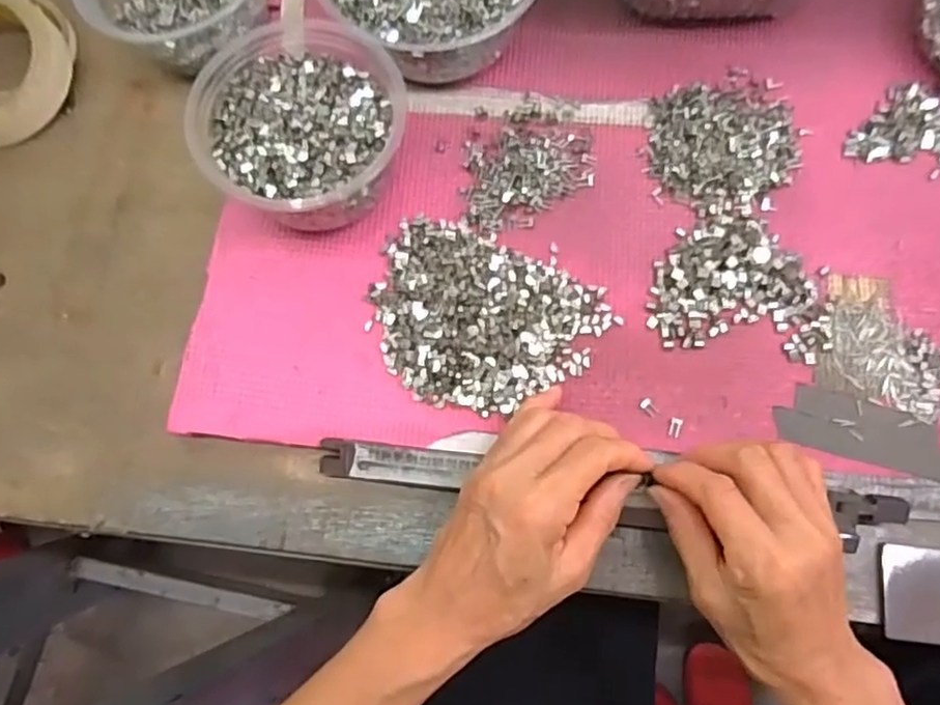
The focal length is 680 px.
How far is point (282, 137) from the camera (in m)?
0.365
